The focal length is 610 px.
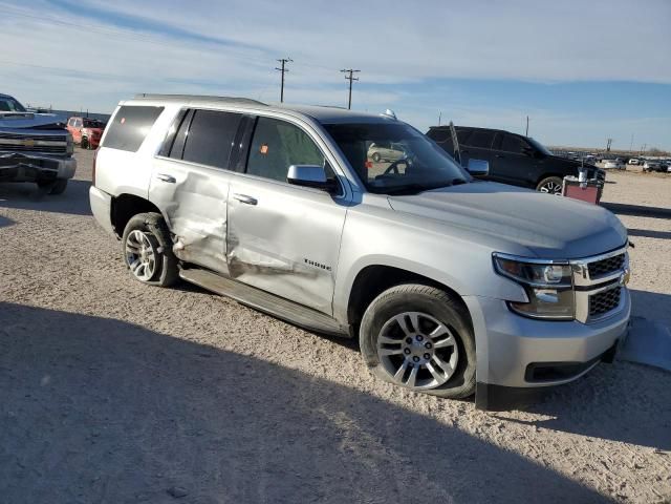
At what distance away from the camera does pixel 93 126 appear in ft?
103

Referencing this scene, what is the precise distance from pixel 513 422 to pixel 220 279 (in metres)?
2.76

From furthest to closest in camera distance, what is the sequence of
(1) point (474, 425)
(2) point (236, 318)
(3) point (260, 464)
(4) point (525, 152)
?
1. (4) point (525, 152)
2. (2) point (236, 318)
3. (1) point (474, 425)
4. (3) point (260, 464)

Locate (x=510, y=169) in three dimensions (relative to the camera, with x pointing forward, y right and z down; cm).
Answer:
(1523, 433, -204)

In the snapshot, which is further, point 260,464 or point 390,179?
point 390,179

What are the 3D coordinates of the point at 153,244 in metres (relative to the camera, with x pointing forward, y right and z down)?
(5.96, -1.76, -0.08)

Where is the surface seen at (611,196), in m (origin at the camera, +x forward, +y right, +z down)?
(20.53, 9.23, -1.84)

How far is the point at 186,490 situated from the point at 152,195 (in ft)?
11.4

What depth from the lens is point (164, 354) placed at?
4.56 meters

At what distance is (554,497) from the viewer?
3.10 metres

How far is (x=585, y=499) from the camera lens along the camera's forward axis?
3.10m

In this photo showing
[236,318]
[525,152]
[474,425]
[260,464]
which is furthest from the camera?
[525,152]

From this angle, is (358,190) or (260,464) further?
(358,190)

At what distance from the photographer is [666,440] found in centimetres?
372

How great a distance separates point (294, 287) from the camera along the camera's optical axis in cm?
468

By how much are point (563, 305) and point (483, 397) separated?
0.73 meters

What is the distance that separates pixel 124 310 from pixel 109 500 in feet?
9.31

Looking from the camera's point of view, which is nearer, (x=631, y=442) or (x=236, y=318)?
(x=631, y=442)

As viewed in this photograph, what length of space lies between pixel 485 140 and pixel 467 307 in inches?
498

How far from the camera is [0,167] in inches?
424

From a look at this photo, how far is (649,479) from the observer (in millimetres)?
3297

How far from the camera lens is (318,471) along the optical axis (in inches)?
125

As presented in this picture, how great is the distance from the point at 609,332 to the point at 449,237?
3.83 feet
